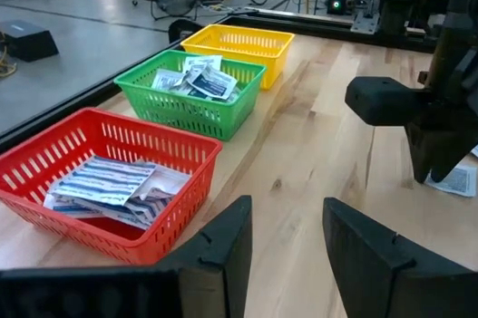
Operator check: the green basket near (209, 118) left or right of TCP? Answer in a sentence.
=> With the gripper as reference, the green basket near (209, 118) sits to the left.
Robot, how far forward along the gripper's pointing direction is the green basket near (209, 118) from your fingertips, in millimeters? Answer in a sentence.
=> Depth-wise, along the approach, the green basket near (209, 118) lies in front of the fingers by 220 mm.
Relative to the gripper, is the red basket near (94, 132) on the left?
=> yes
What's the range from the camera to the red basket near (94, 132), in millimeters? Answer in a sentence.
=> The camera depth at the red basket near (94, 132) is 290 mm.
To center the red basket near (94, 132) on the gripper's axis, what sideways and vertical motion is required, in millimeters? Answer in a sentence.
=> It's 179 mm to the left and 20 mm down in the gripper's frame.
